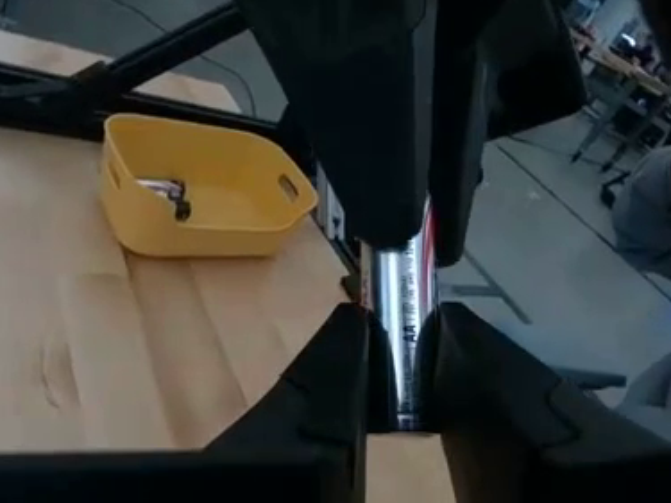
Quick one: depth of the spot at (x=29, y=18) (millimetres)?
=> 2476 millimetres
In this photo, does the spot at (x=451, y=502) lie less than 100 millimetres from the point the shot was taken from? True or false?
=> false
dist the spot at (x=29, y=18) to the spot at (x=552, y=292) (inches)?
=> 106.2 inches
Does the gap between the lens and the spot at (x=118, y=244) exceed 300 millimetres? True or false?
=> true
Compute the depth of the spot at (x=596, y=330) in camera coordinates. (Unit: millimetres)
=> 2714 millimetres
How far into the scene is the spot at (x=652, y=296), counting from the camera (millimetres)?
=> 3442 millimetres
